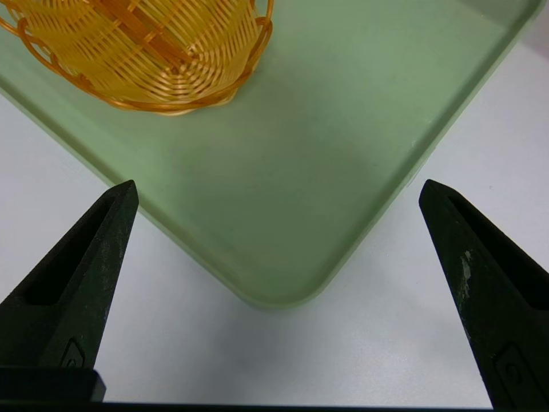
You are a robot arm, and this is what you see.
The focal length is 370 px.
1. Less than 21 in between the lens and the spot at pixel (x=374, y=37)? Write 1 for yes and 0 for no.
1
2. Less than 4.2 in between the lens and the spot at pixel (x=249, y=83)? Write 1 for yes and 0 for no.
0
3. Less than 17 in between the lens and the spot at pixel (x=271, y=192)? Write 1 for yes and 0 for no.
1
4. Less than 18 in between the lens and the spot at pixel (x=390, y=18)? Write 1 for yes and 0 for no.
1
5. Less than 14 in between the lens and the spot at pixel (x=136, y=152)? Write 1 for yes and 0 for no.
1
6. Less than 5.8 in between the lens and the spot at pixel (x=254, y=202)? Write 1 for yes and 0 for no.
0
